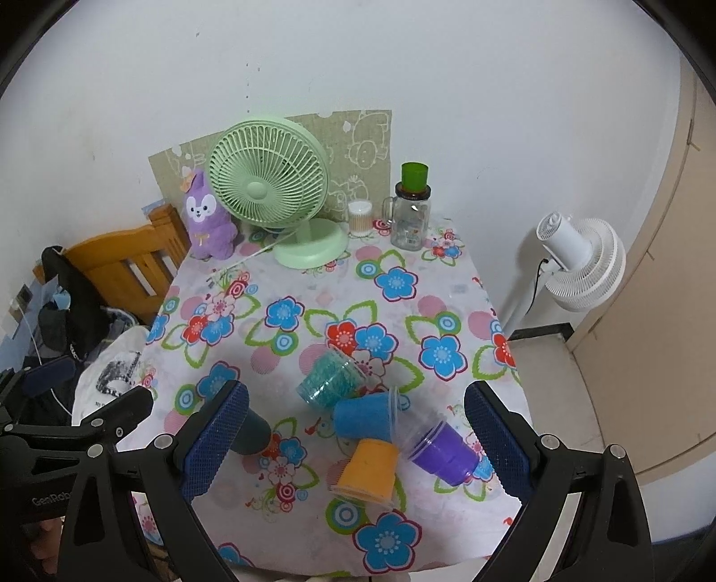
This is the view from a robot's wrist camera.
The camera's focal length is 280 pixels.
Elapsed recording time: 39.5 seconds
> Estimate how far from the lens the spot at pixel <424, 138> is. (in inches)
approx. 20.8 inches
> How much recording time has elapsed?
39.5 seconds
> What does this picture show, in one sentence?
A robot gripper is held over a table with a floral tablecloth, where several colourful cups lie near a green fan, a purple plush toy and a glass jar.
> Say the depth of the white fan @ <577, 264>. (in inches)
approx. 22.0 inches
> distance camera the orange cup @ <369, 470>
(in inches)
approx. 10.8 inches
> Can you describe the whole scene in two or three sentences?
A table covered with a flowery cloth stands against a white wall, with a pale green fan, a purple plush toy, and a glass jar with a green lid at the back. Several colourful cups lie on their sides toward the front, between the two black fingers of a gripper. A wooden chair with dark items on it is on the left, and a white fan stands on the right.
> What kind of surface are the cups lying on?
A table with a floral tablecloth
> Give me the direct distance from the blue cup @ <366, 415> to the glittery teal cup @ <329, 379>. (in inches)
approx. 2.7 inches
